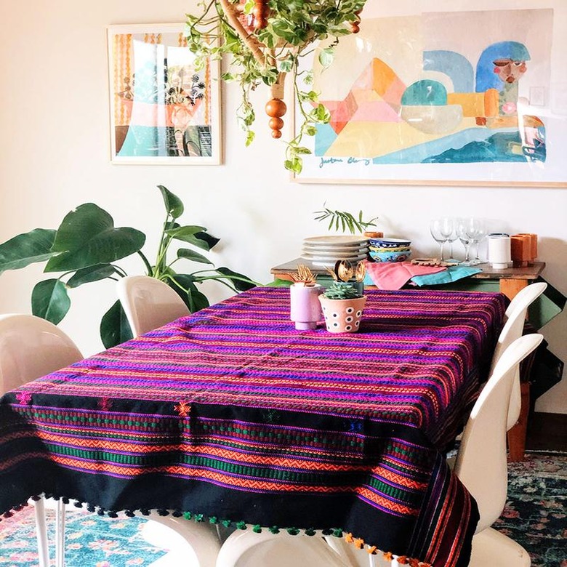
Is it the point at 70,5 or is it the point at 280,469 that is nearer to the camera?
the point at 280,469

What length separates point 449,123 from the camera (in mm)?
4238

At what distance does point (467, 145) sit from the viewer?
424 centimetres

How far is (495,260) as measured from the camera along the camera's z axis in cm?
396

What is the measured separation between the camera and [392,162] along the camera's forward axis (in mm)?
4352

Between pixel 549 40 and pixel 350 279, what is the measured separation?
6.70 ft

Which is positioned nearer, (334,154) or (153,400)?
(153,400)

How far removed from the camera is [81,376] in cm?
209

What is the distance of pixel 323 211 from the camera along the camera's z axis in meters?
4.51

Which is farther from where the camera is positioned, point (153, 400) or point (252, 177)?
point (252, 177)

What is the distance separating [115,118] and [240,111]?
2.15ft

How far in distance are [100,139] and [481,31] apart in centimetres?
199

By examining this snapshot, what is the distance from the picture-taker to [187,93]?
15.1ft

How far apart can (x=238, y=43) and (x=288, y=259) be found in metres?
2.42

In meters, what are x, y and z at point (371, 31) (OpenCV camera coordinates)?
(0.41, -1.18, 4.32)

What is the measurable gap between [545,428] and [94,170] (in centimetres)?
260

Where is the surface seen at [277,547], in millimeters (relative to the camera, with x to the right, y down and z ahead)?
(-14, 595, 2078)

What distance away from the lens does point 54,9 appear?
4773mm

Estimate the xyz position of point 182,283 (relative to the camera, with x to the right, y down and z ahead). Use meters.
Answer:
(-0.48, 0.00, 4.40)

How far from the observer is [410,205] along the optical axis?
439 cm

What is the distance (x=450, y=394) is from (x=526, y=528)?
134cm

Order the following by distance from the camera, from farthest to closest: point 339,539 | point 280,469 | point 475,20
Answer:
point 475,20, point 339,539, point 280,469

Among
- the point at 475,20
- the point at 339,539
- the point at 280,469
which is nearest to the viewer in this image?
the point at 280,469
